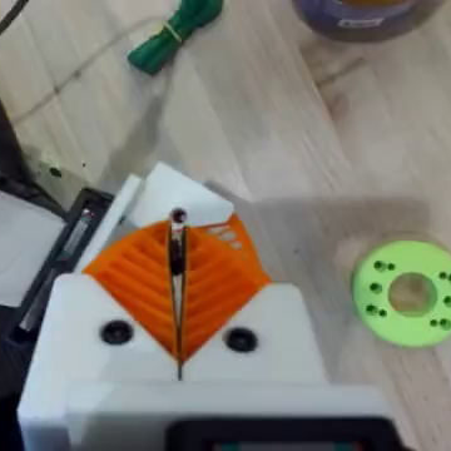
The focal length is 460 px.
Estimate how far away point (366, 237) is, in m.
0.41
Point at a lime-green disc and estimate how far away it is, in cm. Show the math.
Position in the image: (410, 268)
Endpoints: (411, 241), (411, 346)
Size in pixels = 346 - 241 = 105 px
Real size: about 8.8 cm
Distance = focal length * real size / size in pixels = 460 * 8.8 / 105 = 38.6 cm
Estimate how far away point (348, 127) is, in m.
0.41
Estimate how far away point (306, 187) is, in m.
0.42
